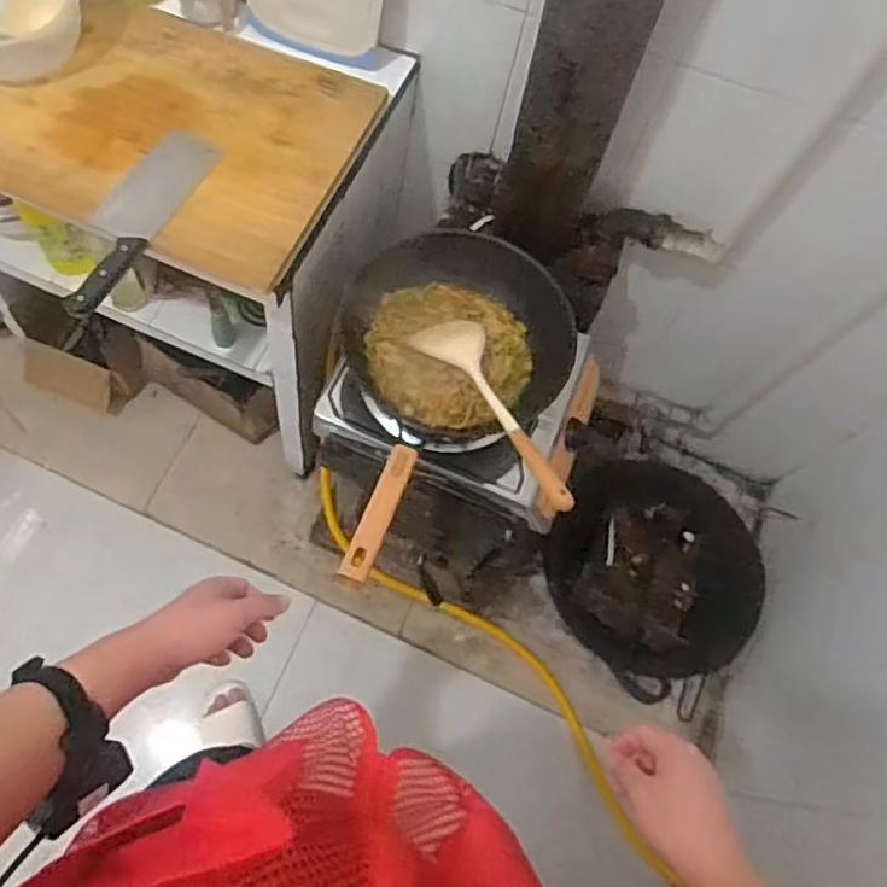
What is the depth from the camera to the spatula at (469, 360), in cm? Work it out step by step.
Edges: (426, 329), (573, 506)
Physical size parallel to the image plane ≈ 29.7 cm
Size in the image = √((573 - 426)² + (506 - 329)²) = 230 px
Focal length ≈ 730 px
Distance = focal length · physical size / size in the image = 730 · 29.7 / 230 = 94.3 cm
